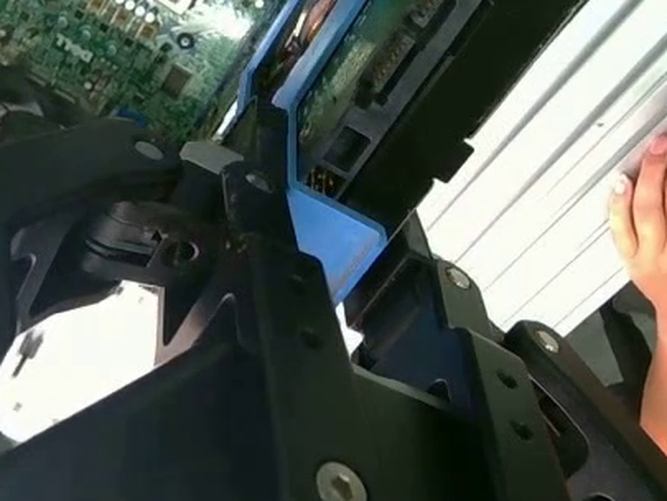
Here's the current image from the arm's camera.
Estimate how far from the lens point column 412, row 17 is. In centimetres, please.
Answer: 11.6
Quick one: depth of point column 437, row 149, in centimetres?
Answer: 12.7
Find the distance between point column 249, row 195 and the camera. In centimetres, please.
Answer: 11.2
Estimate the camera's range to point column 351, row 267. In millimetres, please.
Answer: 126
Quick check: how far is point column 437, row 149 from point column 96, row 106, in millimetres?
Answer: 381
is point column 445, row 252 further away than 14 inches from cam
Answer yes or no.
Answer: Yes
